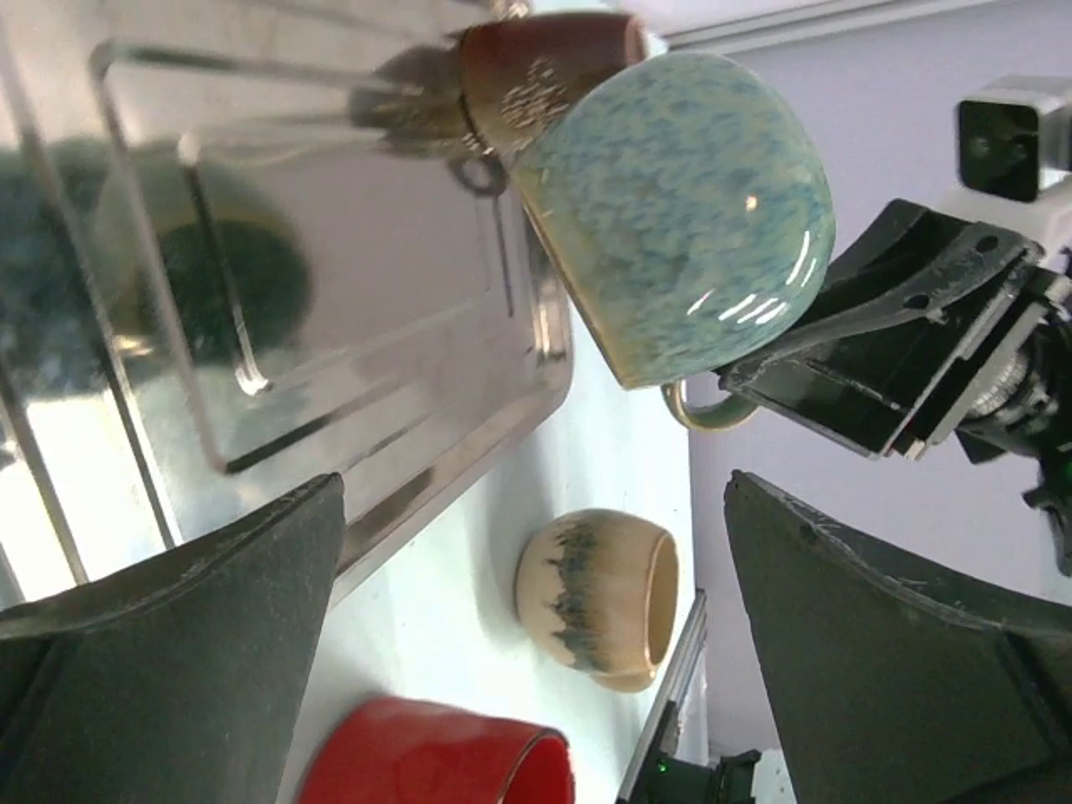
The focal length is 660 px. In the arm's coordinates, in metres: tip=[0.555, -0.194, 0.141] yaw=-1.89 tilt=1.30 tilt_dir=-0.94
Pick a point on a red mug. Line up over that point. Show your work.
Red mug: at (399, 752)
Where the gripper would land: (176, 458)
Error right in the image ≈ 0.069 m
Error up in the image ≈ -0.118 m
Image right, in the arm's axes = (cos(yaw), sin(yaw)) = (cos(-1.89), sin(-1.89)) = (-0.314, -0.949)
Image up, in the arm's axes = (-sin(yaw), cos(yaw)) = (0.949, -0.314)
Move = error right · image right + error up · image up = 0.069 · (-0.314, -0.949) + (-0.118) · (0.949, -0.314) = (-0.134, -0.028) m
New position = tip + move = (0.555, -0.194) + (-0.134, -0.028) = (0.421, -0.222) m
Length of the move = √((-0.134)² + (-0.028)²) = 0.137 m
Lined up before the move (within 0.02 m)? 0.137 ≥ 0.02, so no
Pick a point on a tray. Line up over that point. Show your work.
Tray: at (255, 302)
Where the gripper would land: (176, 458)
Error right in the image ≈ 0.029 m
Error up in the image ≈ 0.053 m
Image right, in the arm's axes = (cos(yaw), sin(yaw)) = (cos(-1.89), sin(-1.89)) = (-0.314, -0.949)
Image up, in the arm's axes = (-sin(yaw), cos(yaw)) = (0.949, -0.314)
Move = error right · image right + error up · image up = 0.029 · (-0.314, -0.949) + 0.053 · (0.949, -0.314) = (0.041, -0.044) m
New position = tip + move = (0.555, -0.194) + (0.041, -0.044) = (0.596, -0.238) m
Length of the move = √(0.041² + (-0.044)²) = 0.060 m
Lined up before the move (within 0.02 m)? 0.060 ≥ 0.02, so no
